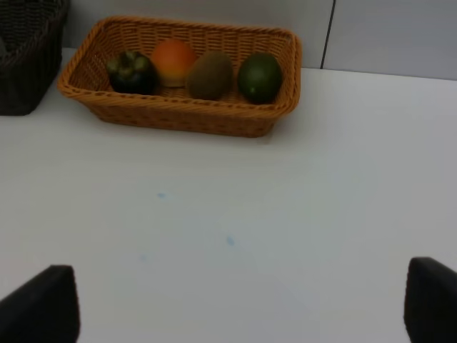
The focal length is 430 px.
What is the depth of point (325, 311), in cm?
41.3
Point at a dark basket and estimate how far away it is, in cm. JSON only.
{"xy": [31, 23], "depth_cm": 68.2}
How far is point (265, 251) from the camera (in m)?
0.46
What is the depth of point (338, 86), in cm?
65.9
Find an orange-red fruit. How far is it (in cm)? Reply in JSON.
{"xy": [173, 58], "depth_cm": 60.5}
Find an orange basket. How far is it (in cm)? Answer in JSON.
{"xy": [172, 110], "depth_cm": 52.1}
